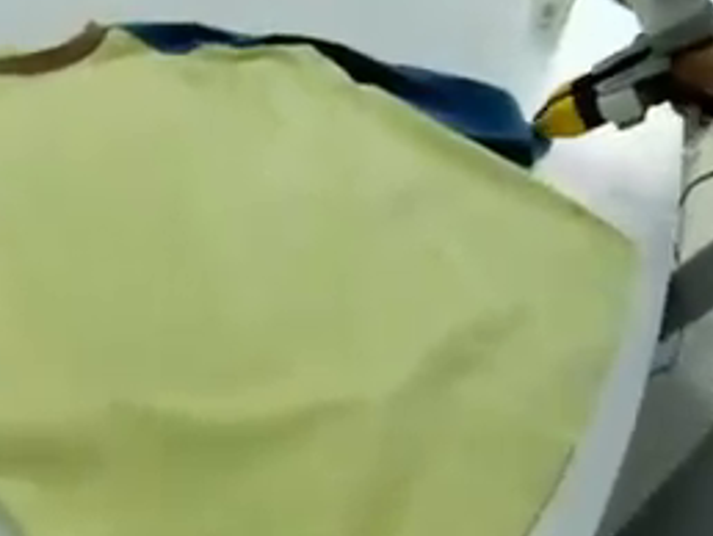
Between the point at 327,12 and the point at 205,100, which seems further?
the point at 327,12

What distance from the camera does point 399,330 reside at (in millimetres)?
246

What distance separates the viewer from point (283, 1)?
23.67 inches

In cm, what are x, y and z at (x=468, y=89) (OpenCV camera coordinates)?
(9.6, -13.9, 45.4)

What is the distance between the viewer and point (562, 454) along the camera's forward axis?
22.2cm

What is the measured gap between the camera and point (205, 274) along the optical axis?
0.777ft

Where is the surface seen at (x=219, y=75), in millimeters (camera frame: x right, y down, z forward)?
(-89, -135, 387)

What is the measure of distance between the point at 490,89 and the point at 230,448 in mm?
377

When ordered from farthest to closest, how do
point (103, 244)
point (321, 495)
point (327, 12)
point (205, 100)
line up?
point (327, 12) > point (205, 100) > point (103, 244) > point (321, 495)

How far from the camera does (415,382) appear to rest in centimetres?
22.6

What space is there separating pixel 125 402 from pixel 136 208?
0.112 m

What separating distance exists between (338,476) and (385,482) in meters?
0.017

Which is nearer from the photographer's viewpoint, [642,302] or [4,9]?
[642,302]

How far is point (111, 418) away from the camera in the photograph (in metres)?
0.170

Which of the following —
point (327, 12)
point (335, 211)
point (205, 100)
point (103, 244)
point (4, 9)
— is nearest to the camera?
point (103, 244)

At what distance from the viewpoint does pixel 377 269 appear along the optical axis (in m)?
0.272

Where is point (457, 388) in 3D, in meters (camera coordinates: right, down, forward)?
(0.042, 0.046, 0.230)

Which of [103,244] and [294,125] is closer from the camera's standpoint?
[103,244]

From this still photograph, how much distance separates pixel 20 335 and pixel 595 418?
0.790ft

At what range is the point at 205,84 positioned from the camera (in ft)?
1.232

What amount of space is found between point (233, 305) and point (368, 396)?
2.54 inches

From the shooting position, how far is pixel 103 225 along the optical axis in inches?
9.58

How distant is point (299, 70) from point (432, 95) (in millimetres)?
105
